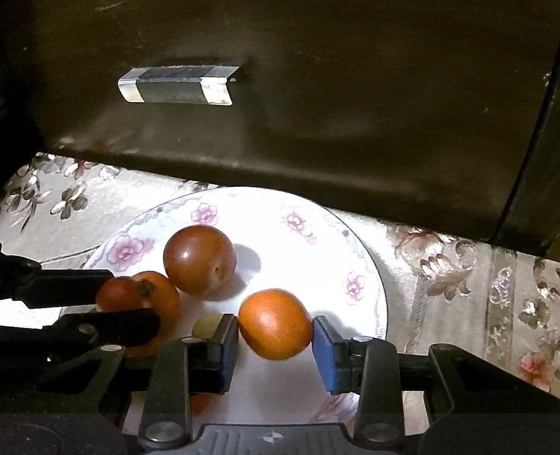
Question: How far is point [279, 34] from where the picture was taken?
A: 336 mm
B: 187 mm
C: 104 mm
Answer: B: 187 mm

Question: In this picture, how far from the camera is point [421, 259]?
A: 438 mm
B: 220 mm
Answer: B: 220 mm

Question: Depth-wise, point [36, 249] or point [554, 366]: which comes first?
A: point [554, 366]
B: point [36, 249]
Answer: A: point [554, 366]

Question: Would you say point [46, 104] sits under 660 mm away from the camera?
A: No
B: Yes
Answer: B: Yes

Question: i need the depth for point [268, 260]
A: 400 mm
B: 225 mm
Answer: B: 225 mm

Question: Compute the depth of point [234, 134] in camera coordinates.
A: 534 mm
B: 119 mm
C: 252 mm
Answer: C: 252 mm

